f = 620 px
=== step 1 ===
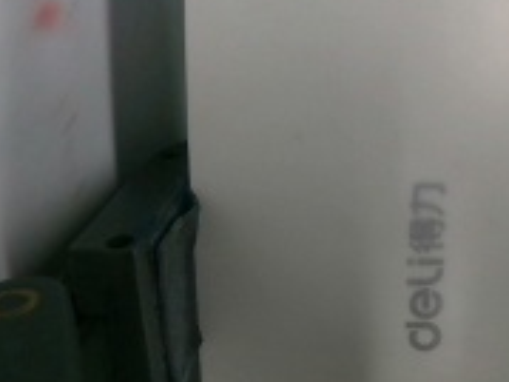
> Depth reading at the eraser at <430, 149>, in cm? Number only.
7.8
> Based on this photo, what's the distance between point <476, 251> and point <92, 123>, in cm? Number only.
5.9
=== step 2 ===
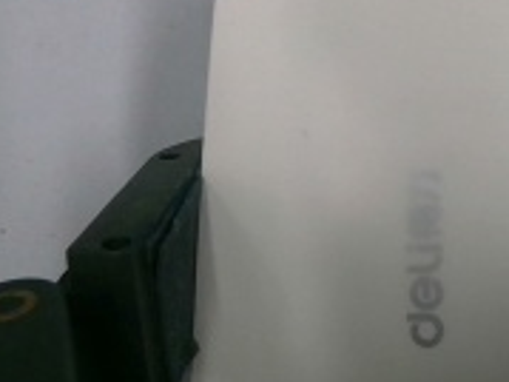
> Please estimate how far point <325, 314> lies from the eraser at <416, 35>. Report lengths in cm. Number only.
3.9
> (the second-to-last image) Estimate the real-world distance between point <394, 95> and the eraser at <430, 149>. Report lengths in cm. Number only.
0.9
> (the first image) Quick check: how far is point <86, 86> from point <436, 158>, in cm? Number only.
5.3
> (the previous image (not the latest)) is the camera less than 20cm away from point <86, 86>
yes
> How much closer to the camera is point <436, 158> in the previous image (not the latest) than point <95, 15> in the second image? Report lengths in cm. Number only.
4.5
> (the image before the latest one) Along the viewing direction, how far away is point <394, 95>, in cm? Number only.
7.8
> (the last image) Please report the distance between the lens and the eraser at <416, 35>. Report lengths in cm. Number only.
8.0
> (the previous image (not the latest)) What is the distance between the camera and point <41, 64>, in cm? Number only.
9.0
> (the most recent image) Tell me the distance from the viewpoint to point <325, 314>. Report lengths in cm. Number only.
8.0
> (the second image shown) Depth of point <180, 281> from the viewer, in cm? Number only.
7.9
